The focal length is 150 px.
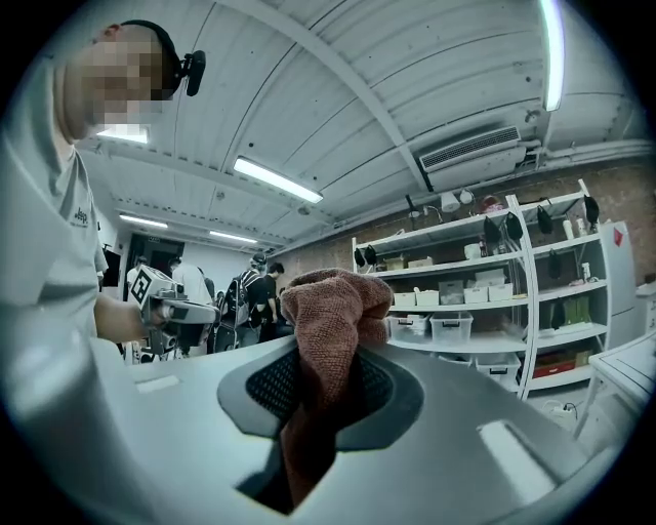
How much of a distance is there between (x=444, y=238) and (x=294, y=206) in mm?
2412

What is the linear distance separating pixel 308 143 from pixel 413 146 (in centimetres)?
124.7

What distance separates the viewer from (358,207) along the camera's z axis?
9.694 feet

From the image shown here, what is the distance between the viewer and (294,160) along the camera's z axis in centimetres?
176.3

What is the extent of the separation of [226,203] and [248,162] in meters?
1.760

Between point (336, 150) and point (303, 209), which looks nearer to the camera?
point (336, 150)

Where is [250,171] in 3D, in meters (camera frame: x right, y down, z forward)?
(-0.839, -0.973, 1.454)

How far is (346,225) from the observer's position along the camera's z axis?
3.046 metres

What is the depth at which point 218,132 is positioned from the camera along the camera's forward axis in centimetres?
119.0

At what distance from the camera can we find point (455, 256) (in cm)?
167.5

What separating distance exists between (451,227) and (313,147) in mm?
1763

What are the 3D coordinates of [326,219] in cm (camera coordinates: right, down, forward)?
(-1.6, -85.7, 319.5)

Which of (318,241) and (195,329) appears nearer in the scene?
(195,329)

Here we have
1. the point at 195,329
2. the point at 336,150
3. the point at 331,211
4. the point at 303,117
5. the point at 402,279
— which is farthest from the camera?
the point at 331,211

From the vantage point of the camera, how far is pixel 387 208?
7.917 ft

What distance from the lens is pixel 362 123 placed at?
1.252 m

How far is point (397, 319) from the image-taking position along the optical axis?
5.215ft

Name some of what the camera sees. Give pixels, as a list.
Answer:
- cloth (326,338)
